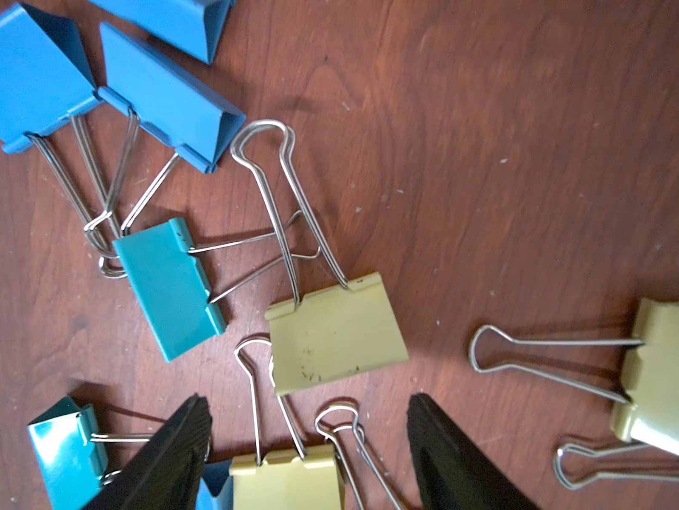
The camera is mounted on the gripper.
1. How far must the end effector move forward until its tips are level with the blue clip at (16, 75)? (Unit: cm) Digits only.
5.7
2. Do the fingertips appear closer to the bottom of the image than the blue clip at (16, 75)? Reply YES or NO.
YES
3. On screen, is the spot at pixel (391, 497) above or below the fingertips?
below
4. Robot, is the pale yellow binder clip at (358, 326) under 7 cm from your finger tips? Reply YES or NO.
YES
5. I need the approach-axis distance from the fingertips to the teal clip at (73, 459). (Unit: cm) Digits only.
1.6
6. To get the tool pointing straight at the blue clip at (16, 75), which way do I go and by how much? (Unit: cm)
left: 10.9 / up: 9.5
